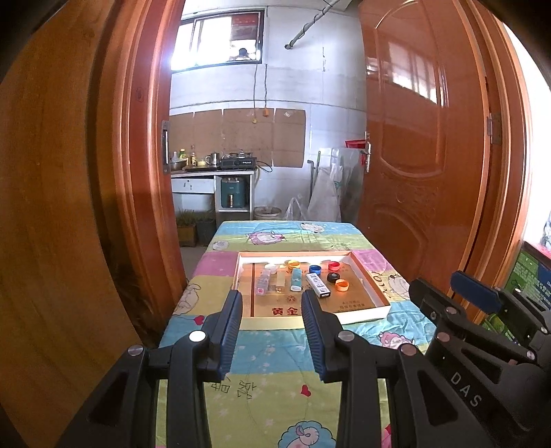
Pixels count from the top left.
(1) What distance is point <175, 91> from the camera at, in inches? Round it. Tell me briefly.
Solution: About 71 in from the camera.
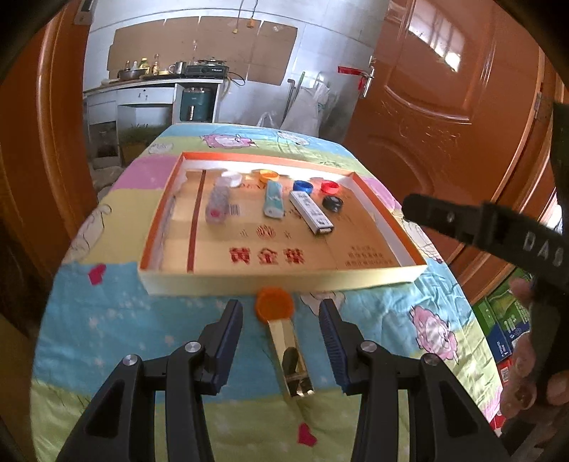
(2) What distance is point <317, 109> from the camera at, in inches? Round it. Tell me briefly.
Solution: About 48 in from the camera.
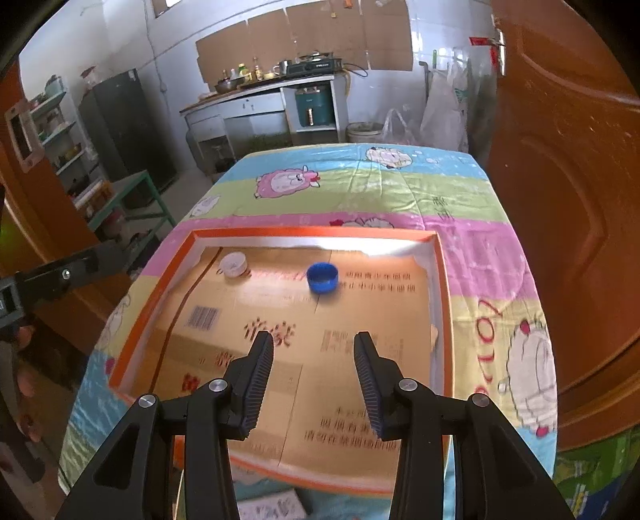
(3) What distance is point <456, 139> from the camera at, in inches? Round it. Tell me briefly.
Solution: About 39 in from the camera.
